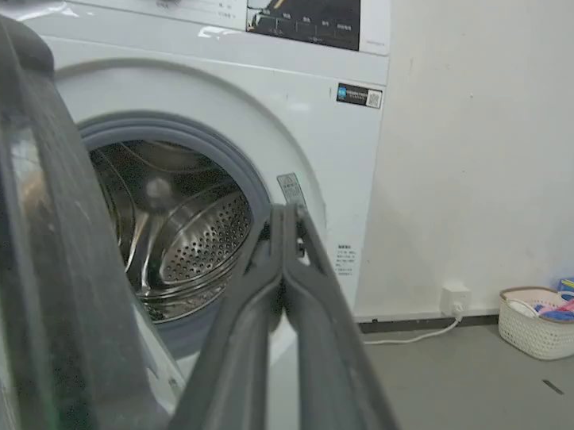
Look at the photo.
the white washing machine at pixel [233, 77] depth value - 47.1cm
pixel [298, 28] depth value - 47.8cm
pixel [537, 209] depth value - 136.7cm
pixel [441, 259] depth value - 131.1cm
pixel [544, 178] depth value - 133.8cm
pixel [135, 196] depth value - 84.3cm
